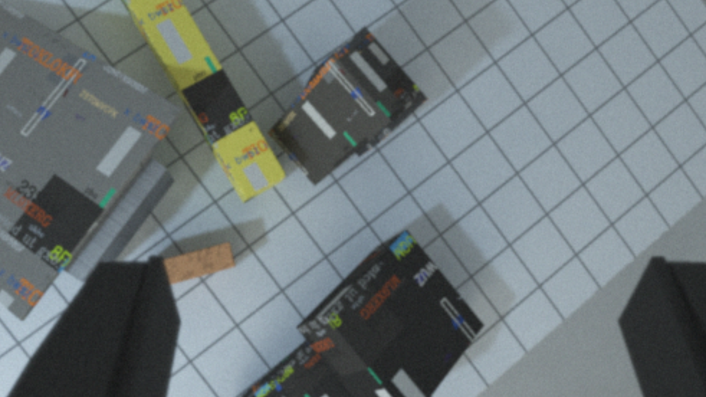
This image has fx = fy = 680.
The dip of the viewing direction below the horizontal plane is 78°.
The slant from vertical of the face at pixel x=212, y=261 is 90°.
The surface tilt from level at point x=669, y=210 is 0°.
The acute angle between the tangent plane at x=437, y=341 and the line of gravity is 64°.
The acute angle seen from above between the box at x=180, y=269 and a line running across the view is 16°.
